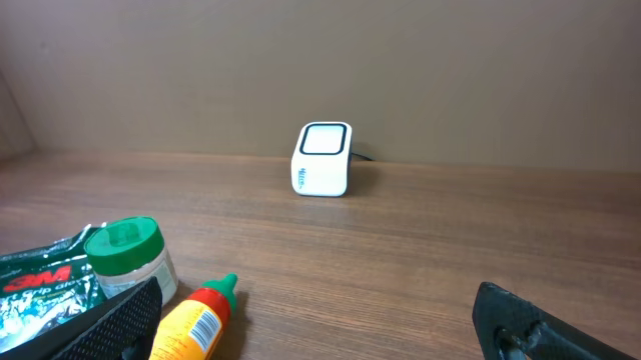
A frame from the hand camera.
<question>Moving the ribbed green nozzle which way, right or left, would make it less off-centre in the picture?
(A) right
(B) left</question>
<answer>(A) right</answer>
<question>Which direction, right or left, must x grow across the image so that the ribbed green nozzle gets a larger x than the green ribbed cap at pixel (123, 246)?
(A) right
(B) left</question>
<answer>(A) right</answer>
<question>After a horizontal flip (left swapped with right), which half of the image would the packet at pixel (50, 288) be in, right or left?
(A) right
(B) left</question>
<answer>(A) right</answer>
